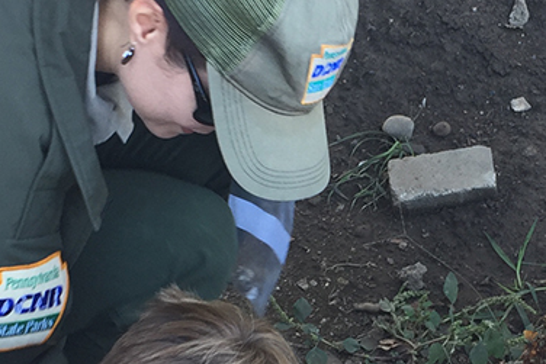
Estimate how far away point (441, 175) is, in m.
3.010
